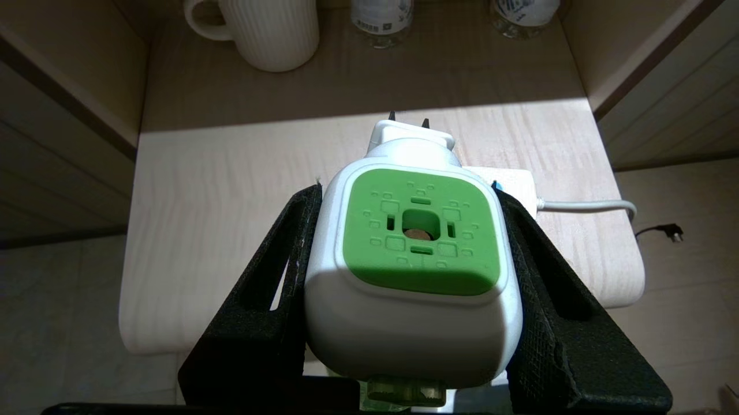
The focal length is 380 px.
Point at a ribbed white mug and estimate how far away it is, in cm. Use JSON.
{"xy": [270, 26], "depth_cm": 34.8}
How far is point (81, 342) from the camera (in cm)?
112.8
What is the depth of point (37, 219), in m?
1.044
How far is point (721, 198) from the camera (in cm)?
116.6
